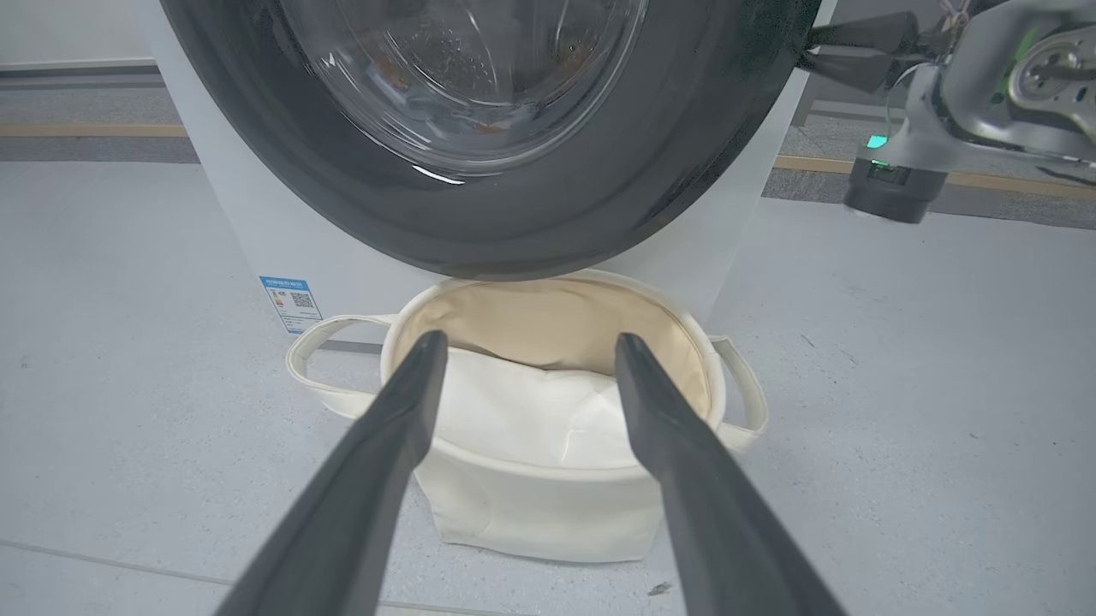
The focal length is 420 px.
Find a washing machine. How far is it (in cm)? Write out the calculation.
Pixel: (489, 139)
Edge pixels: (204, 167), (771, 167)
Size in the image = 771 - 204 = 567 px
Real size ≈ 59.4 cm
Depth = focal length × real size / size in the image = 420 × 59.4 / 567 = 44.0 cm
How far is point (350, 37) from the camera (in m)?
0.372
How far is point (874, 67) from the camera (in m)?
0.225
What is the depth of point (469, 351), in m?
0.494
